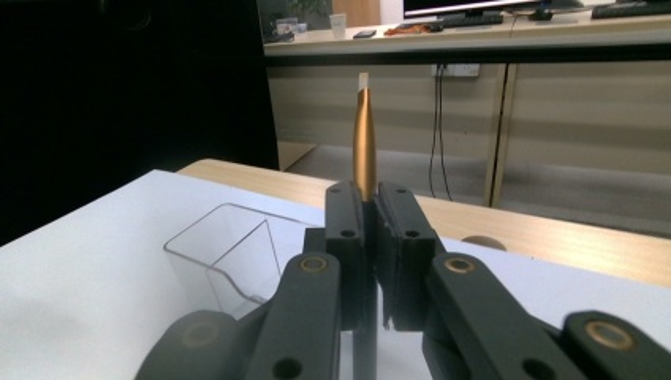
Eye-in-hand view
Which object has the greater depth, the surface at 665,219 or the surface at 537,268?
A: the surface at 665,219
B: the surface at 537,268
A
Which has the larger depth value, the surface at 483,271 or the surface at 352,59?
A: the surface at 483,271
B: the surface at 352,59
B
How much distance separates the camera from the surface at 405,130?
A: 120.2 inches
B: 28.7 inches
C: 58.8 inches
C
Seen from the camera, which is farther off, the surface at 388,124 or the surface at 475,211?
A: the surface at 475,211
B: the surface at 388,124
B
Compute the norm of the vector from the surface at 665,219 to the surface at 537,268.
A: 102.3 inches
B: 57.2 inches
B
